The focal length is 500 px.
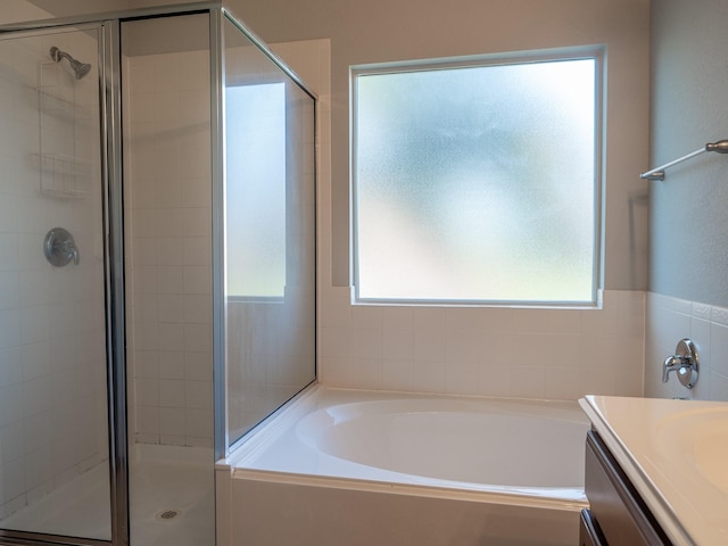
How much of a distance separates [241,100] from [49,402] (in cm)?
153

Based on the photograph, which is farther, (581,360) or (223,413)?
(581,360)

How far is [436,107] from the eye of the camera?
2.51 metres

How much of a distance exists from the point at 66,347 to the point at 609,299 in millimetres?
2424

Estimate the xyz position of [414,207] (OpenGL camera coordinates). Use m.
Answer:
(0.26, 0.33, -2.54)

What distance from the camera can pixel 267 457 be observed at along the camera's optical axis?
1760mm

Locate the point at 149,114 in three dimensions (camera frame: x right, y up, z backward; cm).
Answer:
(-104, 77, -244)

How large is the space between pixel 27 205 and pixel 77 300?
1.44 feet

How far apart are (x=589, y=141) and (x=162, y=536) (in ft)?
8.18

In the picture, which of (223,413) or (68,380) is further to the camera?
(68,380)

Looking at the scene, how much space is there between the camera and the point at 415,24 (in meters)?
2.42

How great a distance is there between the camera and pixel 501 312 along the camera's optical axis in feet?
7.84

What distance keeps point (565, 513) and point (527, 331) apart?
1.04m

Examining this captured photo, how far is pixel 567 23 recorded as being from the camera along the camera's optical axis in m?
2.27

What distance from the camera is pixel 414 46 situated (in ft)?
7.97

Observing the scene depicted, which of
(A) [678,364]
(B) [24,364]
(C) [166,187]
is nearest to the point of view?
(A) [678,364]

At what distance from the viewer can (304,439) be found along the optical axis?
196 centimetres

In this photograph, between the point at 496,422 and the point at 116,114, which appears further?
the point at 496,422

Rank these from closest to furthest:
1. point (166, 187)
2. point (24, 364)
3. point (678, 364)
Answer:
point (678, 364) → point (24, 364) → point (166, 187)

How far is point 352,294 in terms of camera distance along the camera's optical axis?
2555mm

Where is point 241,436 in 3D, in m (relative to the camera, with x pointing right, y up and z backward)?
(-0.45, -0.59, -1.84)

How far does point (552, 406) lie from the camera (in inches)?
90.4

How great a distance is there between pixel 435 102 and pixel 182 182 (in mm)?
1307
